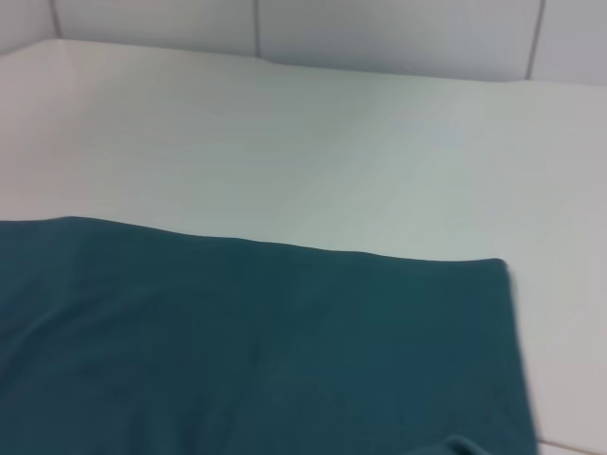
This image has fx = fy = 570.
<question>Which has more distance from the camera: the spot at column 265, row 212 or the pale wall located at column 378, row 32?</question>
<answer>The pale wall located at column 378, row 32.</answer>
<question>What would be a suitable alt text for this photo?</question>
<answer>A dark teal piece of fabric spread on a plain white surface.</answer>
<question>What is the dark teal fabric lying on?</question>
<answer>A white surface</answer>
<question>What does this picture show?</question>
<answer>It shows a dark teal cloth item lying on a white tabletop, with pale panels separated by thin grey lines behind it.</answer>
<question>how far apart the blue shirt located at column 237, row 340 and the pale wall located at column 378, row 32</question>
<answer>Roughly 524 mm.</answer>
